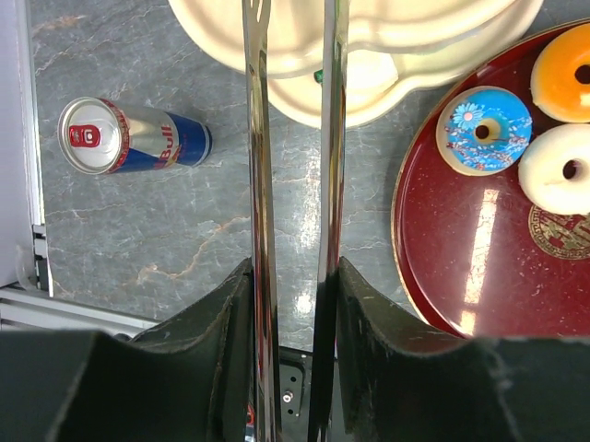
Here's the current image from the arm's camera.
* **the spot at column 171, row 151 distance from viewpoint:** 11.6 inches
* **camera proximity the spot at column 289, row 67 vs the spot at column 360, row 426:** The spot at column 360, row 426
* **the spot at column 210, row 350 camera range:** 2.7 inches
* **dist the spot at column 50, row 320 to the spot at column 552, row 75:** 23.1 inches
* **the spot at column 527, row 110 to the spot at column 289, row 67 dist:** 7.7 inches
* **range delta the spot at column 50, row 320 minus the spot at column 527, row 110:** 7.1 inches
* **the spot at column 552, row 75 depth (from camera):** 10.3 inches
